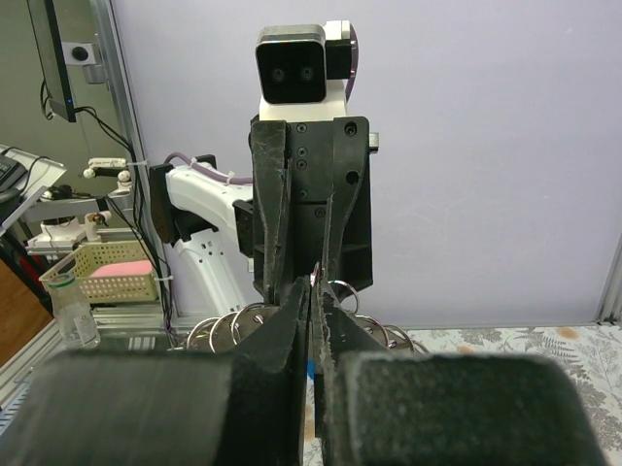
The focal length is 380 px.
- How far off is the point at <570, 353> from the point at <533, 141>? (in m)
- 0.426m
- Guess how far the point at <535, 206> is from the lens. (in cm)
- 78.6cm
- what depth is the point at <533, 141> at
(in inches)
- 28.9in
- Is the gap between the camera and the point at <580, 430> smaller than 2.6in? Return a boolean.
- true
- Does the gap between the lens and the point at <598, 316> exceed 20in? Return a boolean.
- true
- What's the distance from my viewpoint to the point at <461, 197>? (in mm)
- 783mm
